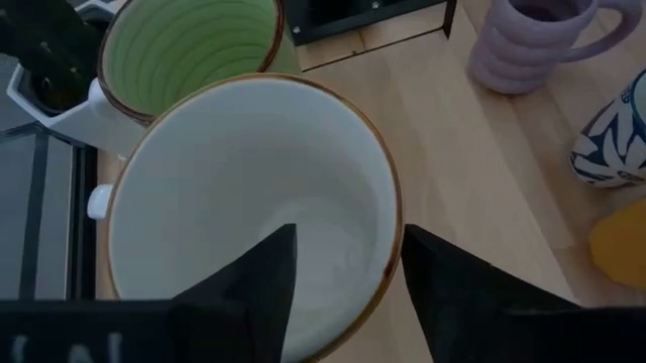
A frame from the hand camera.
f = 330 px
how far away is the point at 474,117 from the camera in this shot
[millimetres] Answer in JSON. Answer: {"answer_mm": 219}
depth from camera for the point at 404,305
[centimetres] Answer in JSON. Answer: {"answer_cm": 18.5}
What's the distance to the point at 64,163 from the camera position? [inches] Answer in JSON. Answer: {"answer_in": 16.8}
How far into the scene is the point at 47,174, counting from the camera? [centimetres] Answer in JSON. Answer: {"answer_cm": 42.7}
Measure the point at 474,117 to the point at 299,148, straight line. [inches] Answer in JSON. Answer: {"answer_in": 5.8}
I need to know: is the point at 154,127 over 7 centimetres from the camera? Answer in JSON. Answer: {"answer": true}
